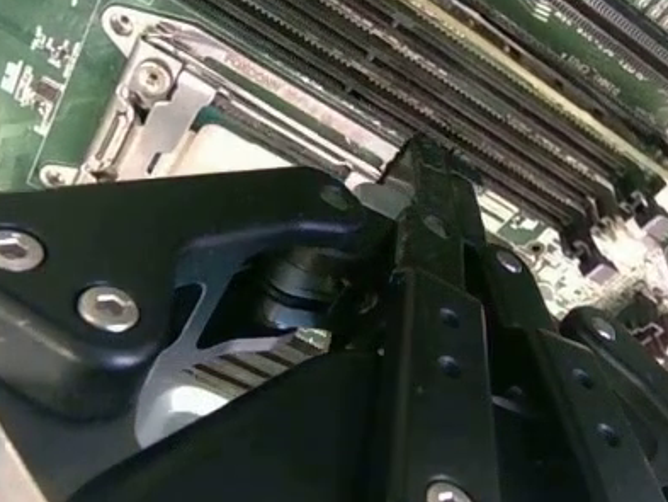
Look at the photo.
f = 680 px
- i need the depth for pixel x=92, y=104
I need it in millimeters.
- 180mm.
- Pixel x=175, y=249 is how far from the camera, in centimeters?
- 8.5cm.
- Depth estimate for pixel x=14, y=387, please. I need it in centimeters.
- 7.2cm.
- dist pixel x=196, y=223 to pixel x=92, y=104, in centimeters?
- 10.6cm.
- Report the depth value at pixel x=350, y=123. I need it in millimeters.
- 171mm.
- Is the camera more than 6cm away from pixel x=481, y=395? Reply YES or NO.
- YES.
